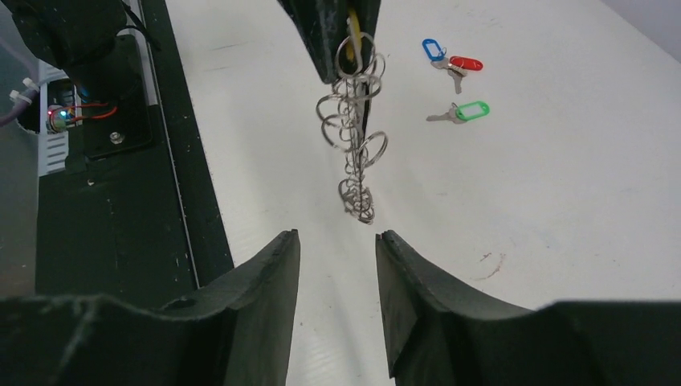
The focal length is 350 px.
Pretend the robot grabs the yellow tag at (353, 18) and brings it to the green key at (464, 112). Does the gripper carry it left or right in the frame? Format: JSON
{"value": "right"}
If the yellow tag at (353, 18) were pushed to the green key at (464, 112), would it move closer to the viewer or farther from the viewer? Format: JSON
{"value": "farther"}
